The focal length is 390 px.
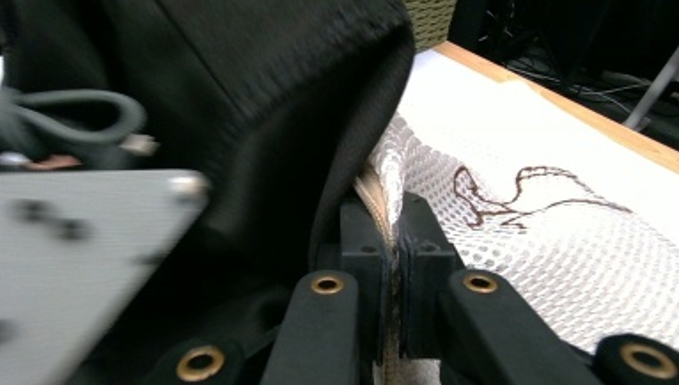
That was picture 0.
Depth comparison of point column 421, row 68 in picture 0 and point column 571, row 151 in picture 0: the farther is point column 421, row 68 in picture 0.
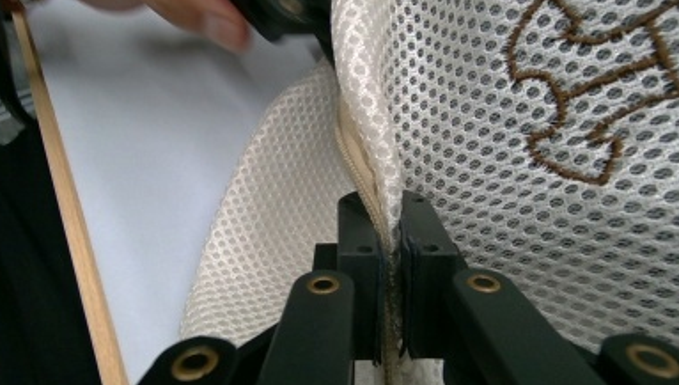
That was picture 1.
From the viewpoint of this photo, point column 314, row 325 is 0.06 meters away.
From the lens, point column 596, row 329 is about 0.10 meters away.
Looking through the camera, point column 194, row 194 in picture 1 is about 0.19 meters away.
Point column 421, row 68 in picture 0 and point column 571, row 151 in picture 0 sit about 0.19 meters from each other.
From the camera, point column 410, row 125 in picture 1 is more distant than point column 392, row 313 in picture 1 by 0.04 meters.
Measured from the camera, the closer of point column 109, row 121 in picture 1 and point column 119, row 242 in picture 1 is point column 119, row 242 in picture 1.
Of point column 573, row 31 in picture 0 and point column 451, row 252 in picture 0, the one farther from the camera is point column 573, row 31 in picture 0.
